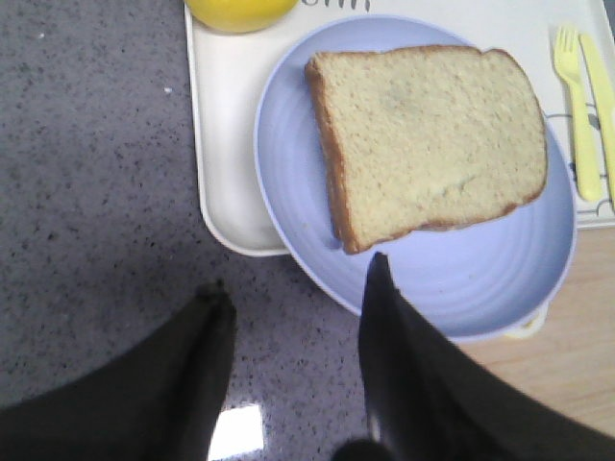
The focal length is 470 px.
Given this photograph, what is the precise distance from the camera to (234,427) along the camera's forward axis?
10.25 inches

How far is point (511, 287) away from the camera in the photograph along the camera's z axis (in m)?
0.298

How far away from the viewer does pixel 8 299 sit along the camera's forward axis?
9.38 inches

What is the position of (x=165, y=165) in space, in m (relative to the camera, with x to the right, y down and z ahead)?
(-0.084, -0.026, 0.280)

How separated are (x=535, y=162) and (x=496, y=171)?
3.0 cm

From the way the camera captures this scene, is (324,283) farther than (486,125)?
No

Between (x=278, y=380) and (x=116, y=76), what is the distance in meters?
0.203

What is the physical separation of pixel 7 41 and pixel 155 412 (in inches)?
10.85

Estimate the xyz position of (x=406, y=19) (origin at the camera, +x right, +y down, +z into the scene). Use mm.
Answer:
(70, -134, 335)

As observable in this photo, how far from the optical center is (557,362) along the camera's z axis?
0.324 m

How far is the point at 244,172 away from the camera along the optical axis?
294 millimetres

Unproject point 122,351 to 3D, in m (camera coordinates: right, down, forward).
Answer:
(-0.098, 0.075, 0.249)

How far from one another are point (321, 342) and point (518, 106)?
0.187 metres

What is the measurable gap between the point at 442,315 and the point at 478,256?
0.189 ft

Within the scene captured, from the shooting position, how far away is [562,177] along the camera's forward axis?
329 millimetres

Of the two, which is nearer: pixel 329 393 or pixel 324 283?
pixel 324 283

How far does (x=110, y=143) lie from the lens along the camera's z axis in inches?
10.73

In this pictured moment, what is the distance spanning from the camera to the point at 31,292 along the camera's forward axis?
242mm

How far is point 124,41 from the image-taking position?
0.947 ft

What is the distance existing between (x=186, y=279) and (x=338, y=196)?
9.9cm

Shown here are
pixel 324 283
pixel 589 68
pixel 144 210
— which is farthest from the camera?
pixel 589 68

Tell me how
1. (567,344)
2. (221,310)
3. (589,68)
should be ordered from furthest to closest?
(589,68) → (567,344) → (221,310)
